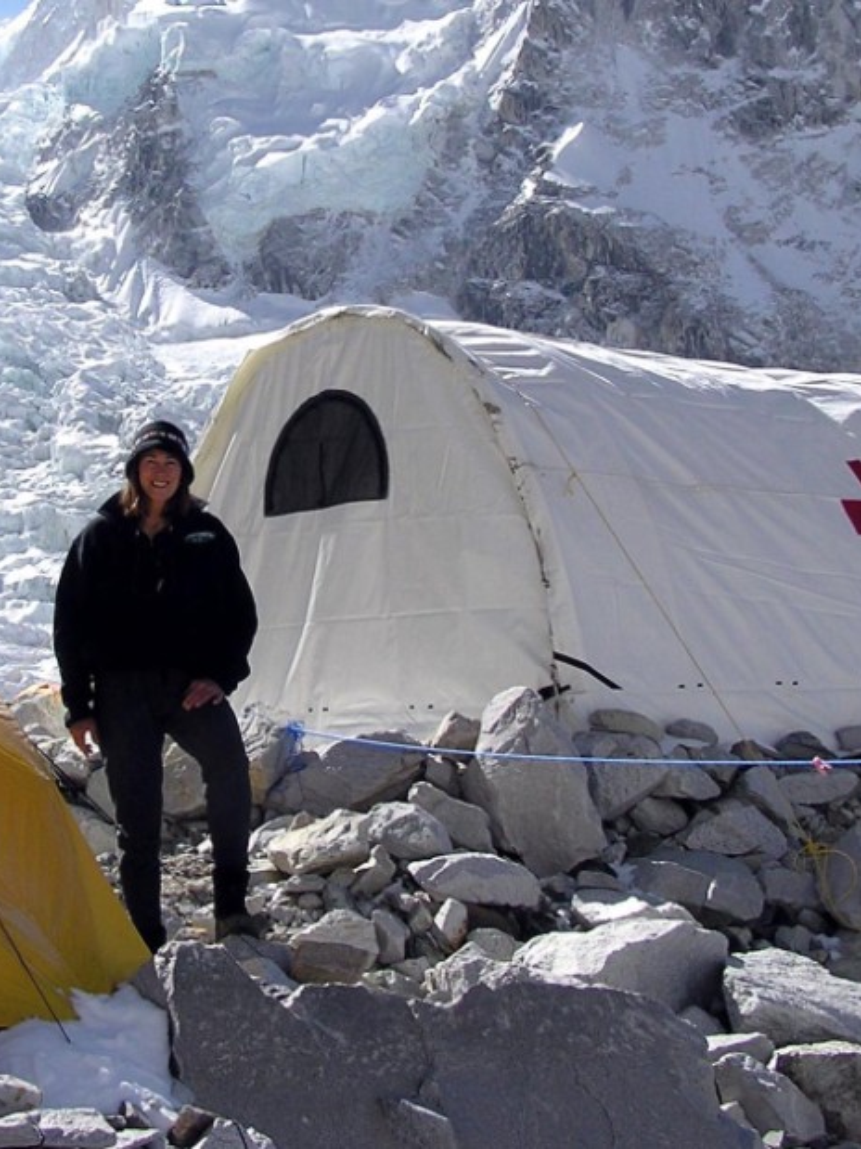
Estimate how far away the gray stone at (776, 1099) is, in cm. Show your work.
Endpoints: (720, 1057), (814, 1142)
Real span ~ 35.2 cm
Apparent span = sqrt((814 - 720)**2 + (1142 - 1057)**2) = 127 px
Focal length ~ 1580 px
Depth = focal length * real span / apparent span = 1580 * 35.2 / 127 = 437.9 cm
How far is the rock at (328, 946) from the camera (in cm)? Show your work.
Endpoints: (288, 944), (378, 944)
Real span ~ 29.2 cm
Apparent span = 378 - 288 = 90 px
Depth = focal length * real span / apparent span = 1580 * 29.2 / 90 = 512.6 cm
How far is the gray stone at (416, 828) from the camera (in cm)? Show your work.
Endpoints: (367, 832), (449, 832)
Real span ~ 31.0 cm
Apparent span = 449 - 367 = 82 px
Depth = focal length * real span / apparent span = 1580 * 31.0 / 82 = 597.3 cm
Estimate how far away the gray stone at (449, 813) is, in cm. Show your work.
Endpoints: (421, 781), (493, 851)
Real span ~ 40.3 cm
Apparent span = sqrt((493 - 421)**2 + (851 - 781)**2) = 100 px
Depth = focal length * real span / apparent span = 1580 * 40.3 / 100 = 636.7 cm
